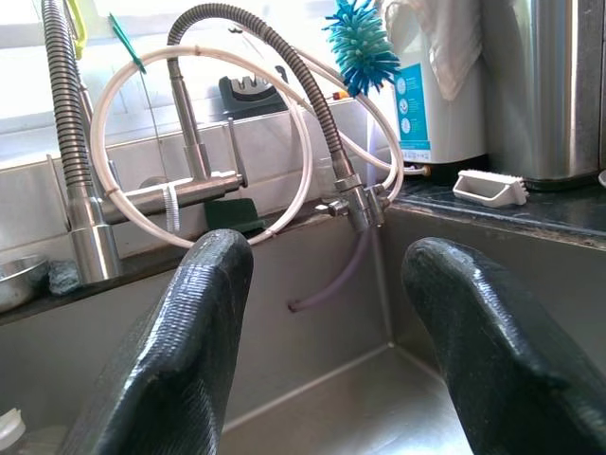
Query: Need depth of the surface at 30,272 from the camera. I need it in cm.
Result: 35.7 cm
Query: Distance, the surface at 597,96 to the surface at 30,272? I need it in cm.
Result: 56.6 cm
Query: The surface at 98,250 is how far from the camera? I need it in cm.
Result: 21.4 cm
